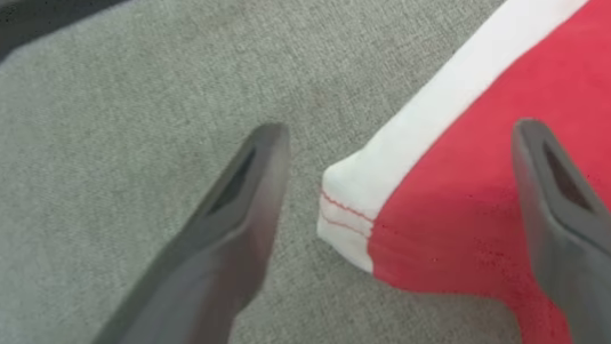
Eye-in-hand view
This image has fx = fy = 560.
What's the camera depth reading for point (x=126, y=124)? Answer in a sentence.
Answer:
That's 8.0 in.
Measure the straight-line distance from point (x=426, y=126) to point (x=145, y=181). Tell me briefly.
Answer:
3.8 in or so.
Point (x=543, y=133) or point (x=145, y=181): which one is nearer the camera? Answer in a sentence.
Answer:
It's point (x=543, y=133).
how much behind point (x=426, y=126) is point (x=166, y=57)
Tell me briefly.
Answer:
Close to 2.4 in.
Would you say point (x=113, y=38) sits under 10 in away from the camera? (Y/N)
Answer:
Y
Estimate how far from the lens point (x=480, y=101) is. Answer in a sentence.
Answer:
The depth is 5.5 in.
